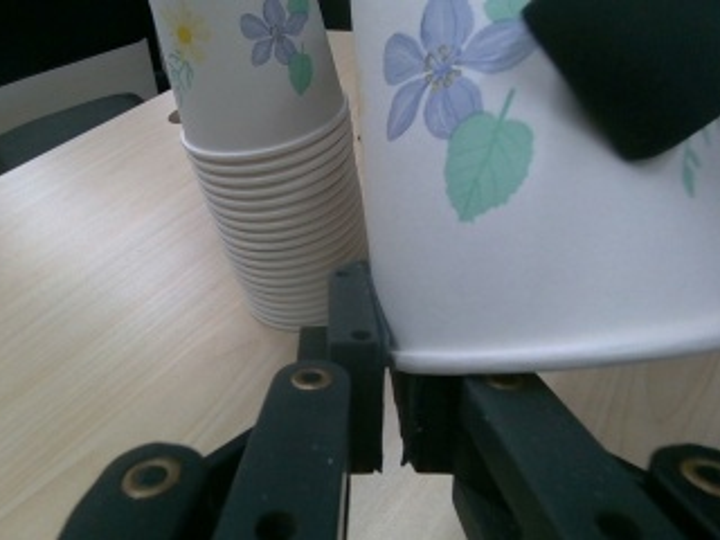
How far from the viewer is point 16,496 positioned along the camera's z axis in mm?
198

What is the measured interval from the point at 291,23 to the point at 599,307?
0.14 m

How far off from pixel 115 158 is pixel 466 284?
0.44m

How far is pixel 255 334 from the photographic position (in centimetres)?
25.1

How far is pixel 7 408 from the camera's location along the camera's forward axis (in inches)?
9.16

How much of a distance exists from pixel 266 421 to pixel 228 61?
0.464ft

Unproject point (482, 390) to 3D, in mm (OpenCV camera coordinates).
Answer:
(17, 17, 71)

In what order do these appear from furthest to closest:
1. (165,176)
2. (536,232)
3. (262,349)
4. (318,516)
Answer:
(165,176) → (262,349) → (536,232) → (318,516)

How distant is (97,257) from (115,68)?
1270 mm

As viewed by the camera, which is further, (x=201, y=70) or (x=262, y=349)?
(x=262, y=349)

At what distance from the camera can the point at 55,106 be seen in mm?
1264

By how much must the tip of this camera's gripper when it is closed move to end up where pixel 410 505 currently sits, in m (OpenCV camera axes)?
(0.015, 0.079, 0.066)

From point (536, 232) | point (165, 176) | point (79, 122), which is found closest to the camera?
point (536, 232)

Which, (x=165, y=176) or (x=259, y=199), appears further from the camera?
(x=165, y=176)

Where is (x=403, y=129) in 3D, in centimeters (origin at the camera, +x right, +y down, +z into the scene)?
(0.7, -2.4, 8.3)

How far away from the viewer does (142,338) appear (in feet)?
0.85

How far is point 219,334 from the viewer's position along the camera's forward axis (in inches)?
9.98

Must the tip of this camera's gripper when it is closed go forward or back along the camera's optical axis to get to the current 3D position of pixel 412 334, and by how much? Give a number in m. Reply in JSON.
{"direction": "back", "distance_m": 0.030}

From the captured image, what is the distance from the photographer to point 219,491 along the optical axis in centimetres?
6.1

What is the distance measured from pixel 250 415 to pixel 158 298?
0.11m

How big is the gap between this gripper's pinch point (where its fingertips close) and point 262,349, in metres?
0.14

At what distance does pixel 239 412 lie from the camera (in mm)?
217

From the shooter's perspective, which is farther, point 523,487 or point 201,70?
point 201,70

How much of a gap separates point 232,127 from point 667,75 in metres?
0.14

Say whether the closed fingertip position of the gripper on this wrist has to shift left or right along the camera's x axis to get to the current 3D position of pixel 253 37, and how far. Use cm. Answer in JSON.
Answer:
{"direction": "left", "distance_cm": 3.9}

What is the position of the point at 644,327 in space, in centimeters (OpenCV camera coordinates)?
(3.9, 0.8, 6.9)

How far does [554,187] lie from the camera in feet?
0.23
